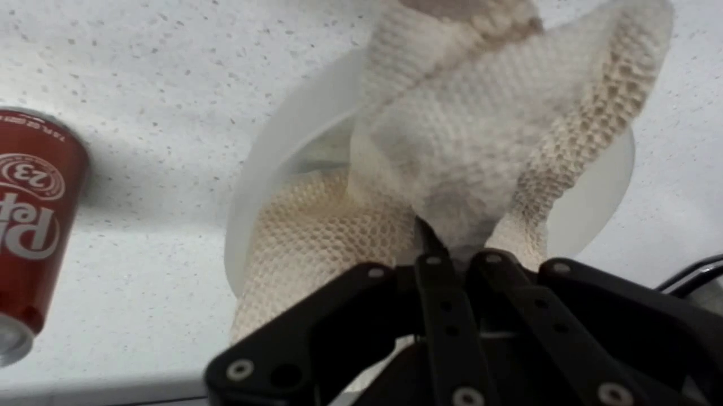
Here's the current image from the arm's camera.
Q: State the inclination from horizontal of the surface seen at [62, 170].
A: 89 degrees
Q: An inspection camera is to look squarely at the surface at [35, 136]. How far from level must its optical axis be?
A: 1 degree
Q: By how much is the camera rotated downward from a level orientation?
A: 40 degrees
